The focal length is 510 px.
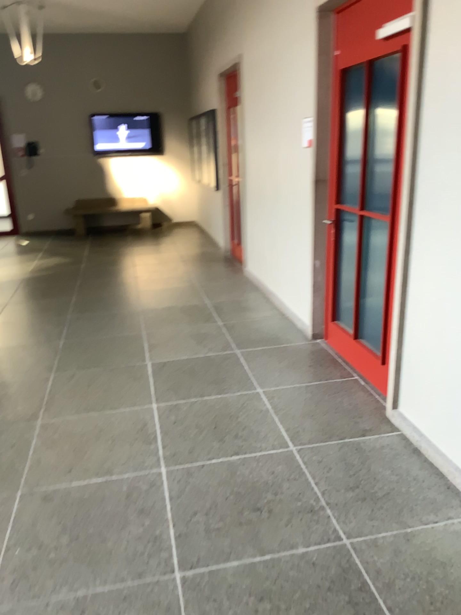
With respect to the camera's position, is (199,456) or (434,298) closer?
(434,298)

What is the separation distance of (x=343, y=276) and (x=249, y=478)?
2001 millimetres

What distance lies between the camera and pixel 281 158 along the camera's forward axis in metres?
4.44

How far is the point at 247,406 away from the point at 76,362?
1.50 metres

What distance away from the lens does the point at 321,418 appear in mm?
2986

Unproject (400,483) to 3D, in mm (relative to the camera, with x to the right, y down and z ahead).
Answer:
(803, 838, 2404)

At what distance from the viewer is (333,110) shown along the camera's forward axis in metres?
3.41

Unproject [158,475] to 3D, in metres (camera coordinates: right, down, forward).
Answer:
(-0.36, 0.85, 2.53)

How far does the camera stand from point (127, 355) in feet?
13.1

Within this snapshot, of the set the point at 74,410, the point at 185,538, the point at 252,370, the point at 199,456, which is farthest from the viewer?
the point at 252,370

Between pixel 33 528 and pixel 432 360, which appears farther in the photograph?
pixel 432 360

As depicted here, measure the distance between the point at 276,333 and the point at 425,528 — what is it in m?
2.32

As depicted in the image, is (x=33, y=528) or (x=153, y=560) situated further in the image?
(x=33, y=528)

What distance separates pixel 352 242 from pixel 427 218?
5.39 feet

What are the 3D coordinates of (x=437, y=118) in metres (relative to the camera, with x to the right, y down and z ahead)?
(0.91, -0.84, 2.26)

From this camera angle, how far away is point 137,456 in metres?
2.70

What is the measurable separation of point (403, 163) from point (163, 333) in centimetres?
255

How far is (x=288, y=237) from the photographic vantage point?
4410mm

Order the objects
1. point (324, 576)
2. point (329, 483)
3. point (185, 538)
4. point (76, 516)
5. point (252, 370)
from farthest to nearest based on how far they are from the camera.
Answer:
1. point (252, 370)
2. point (329, 483)
3. point (76, 516)
4. point (185, 538)
5. point (324, 576)

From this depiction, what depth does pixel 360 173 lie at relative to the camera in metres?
3.85

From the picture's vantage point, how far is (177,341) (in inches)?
167

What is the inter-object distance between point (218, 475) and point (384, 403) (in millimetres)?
1161

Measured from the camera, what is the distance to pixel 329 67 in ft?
11.1
